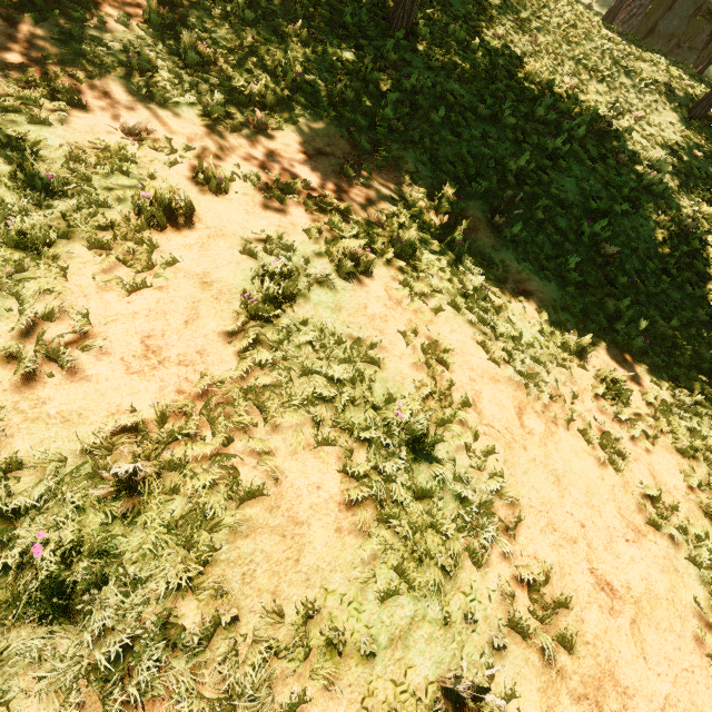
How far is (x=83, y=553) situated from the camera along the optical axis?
2.58 meters

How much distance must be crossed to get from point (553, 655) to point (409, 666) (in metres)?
1.51

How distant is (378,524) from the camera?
3406mm

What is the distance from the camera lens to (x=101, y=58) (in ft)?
20.2

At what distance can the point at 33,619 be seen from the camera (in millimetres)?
2393

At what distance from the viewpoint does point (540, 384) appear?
535 centimetres

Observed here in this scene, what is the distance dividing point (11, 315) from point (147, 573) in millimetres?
2733

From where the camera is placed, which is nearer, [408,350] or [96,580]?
[96,580]

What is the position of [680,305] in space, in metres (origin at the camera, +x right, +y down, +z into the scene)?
(7.77, -1.21, 8.53)

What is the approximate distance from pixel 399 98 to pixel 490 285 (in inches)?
208

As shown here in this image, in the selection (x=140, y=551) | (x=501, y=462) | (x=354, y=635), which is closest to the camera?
(x=140, y=551)

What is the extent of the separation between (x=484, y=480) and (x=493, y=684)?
1764 millimetres

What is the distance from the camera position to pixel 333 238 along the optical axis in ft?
18.3

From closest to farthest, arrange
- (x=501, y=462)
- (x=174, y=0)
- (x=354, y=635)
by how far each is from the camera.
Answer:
(x=354, y=635) < (x=501, y=462) < (x=174, y=0)

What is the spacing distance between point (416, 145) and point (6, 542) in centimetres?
906

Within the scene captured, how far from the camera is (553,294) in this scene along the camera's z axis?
716 centimetres

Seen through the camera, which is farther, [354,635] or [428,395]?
[428,395]

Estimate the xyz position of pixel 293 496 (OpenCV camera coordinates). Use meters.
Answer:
(-0.58, 1.30, 3.29)

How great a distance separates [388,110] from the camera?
7.75 meters

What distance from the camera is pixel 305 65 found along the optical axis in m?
7.95

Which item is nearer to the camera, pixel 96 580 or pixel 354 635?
pixel 96 580

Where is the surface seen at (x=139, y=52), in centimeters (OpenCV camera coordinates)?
(-390, -547, 642)

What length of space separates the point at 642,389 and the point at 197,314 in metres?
7.41
